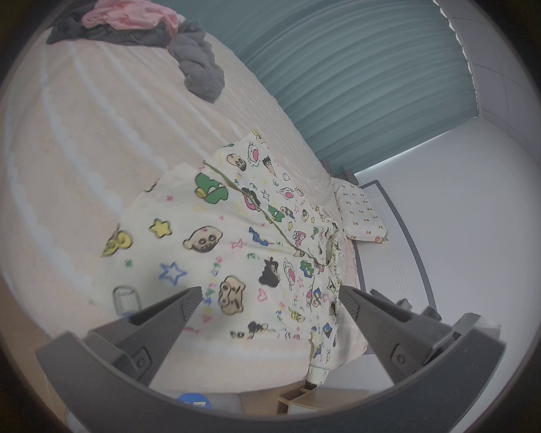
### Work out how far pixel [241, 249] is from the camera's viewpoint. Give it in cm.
19.9 cm.

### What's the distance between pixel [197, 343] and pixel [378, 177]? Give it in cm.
190.7 cm.

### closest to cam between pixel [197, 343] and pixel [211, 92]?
Pixel [197, 343].

